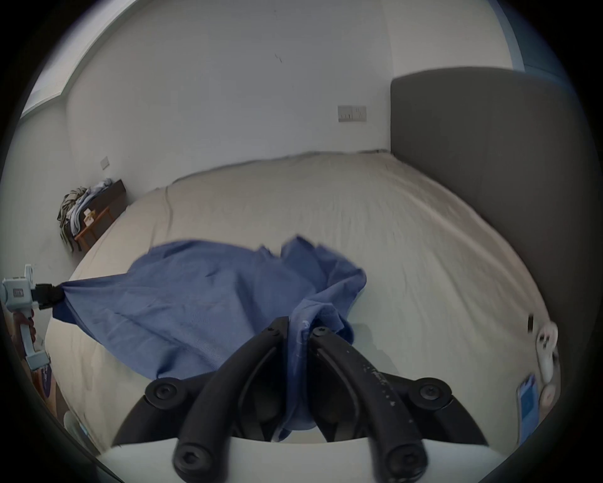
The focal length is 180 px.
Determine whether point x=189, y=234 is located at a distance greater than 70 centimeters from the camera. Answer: no
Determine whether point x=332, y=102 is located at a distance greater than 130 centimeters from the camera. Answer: no
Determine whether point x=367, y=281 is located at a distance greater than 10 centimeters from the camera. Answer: yes
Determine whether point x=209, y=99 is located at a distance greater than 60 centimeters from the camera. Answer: yes
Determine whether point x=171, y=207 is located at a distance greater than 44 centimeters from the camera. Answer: yes
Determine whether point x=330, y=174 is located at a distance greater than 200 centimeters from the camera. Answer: no
